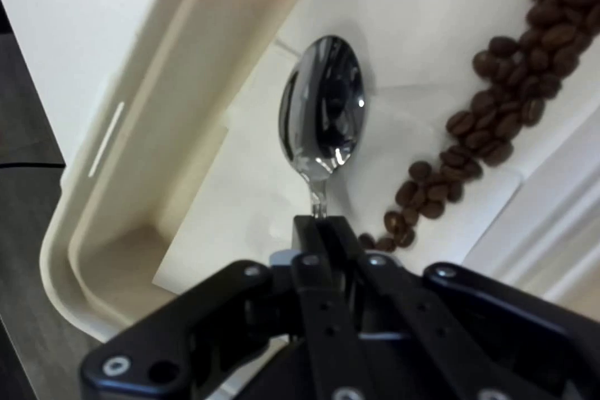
<question>Panning which way, right or left, would bring the coffee beans through the centre of the view before it exits?</question>
<answer>right</answer>
<question>Is the left half of the image free of the coffee beans?</question>
<answer>yes</answer>
